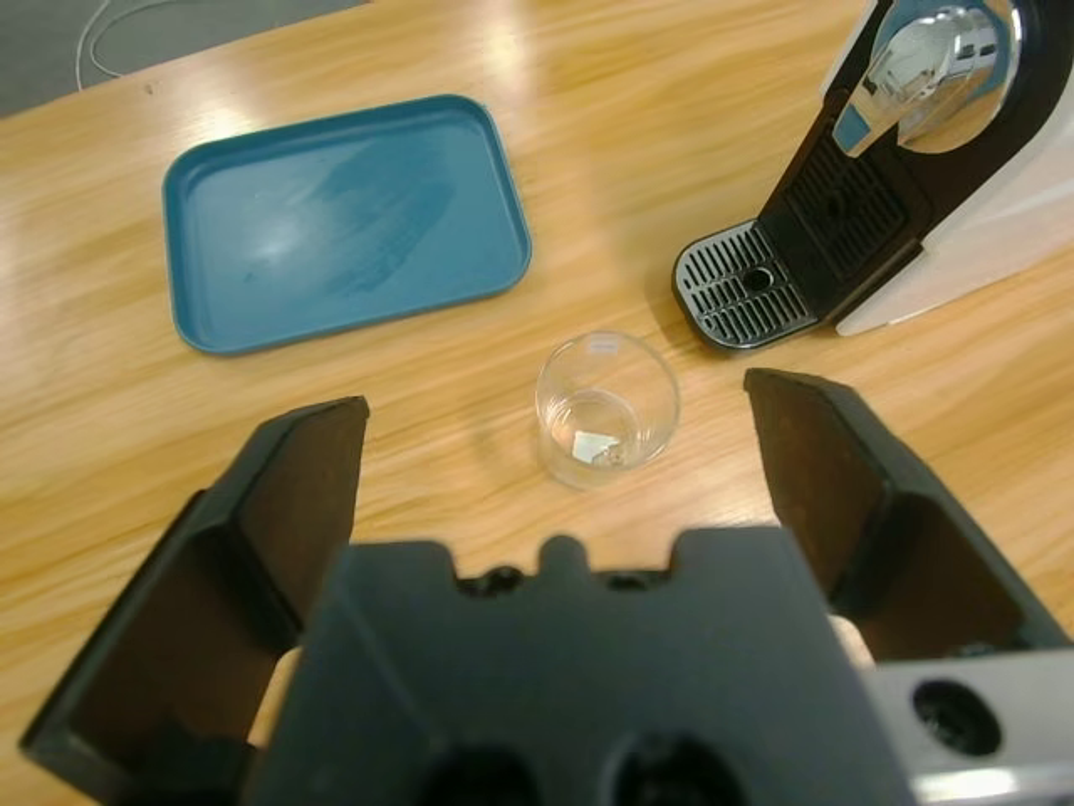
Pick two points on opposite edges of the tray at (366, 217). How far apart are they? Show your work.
Physical size: about 24.0 cm
Edges: (168, 260), (512, 184)
Size in pixels = sqrt((512 - 168)^2 + (260 - 184)^2) = 352 px
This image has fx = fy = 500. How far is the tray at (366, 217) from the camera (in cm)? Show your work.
Depth = focal length * physical size / size in pixels = 500 * 24.0 / 352 = 34.1 cm
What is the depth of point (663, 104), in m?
0.393
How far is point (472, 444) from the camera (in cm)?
31.7
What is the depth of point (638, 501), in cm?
31.1
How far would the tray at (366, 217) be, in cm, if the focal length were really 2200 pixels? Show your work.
Depth = focal length * physical size / size in pixels = 2200 * 24.0 / 352 = 150.0 cm
